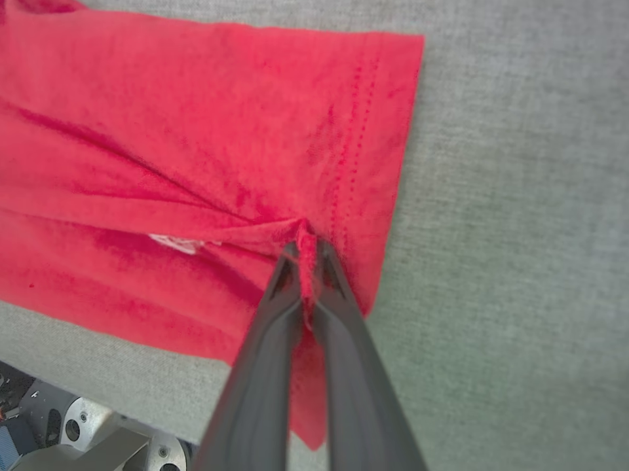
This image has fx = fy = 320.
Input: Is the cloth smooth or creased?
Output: Creased
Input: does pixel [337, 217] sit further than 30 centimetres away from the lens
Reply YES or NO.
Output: NO
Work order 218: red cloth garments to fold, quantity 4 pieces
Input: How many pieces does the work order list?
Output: The work order lists 4 pieces.
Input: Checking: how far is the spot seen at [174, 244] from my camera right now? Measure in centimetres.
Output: 11.4
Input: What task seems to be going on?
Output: Gripping and handling a red cloth
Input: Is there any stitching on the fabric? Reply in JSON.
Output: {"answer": "yes"}
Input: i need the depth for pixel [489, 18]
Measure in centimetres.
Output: 9.8
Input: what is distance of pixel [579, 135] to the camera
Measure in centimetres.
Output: 9.6
